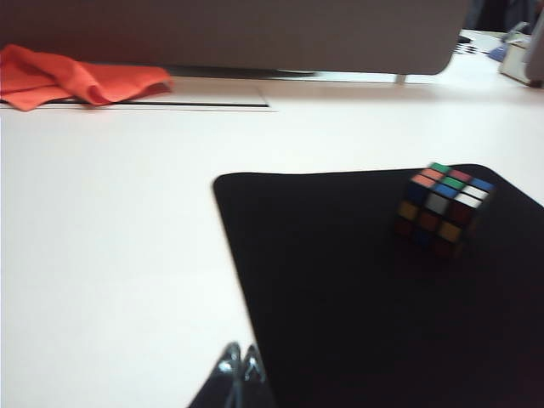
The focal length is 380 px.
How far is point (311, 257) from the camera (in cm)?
32.4
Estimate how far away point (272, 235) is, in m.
0.342
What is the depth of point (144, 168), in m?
0.415
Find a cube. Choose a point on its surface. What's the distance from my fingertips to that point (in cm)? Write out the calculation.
Where the fingertips would meet: at (241, 359), depth ~ 9.5 cm
Cube: at (444, 200), depth ~ 31.9 cm
Ahead = object depth - fingertip depth = 31.9 - 9.5 = 22.4 cm
Right of the fingertips ~ 14.6 cm
Down from the fingertips ~ -4.2 cm
Straight-line distance = sqrt(ahead**2 + right**2 + down**2) = sqrt(22.4**2 + 14.6**2 + (-4.2)**2) = 27.1 cm
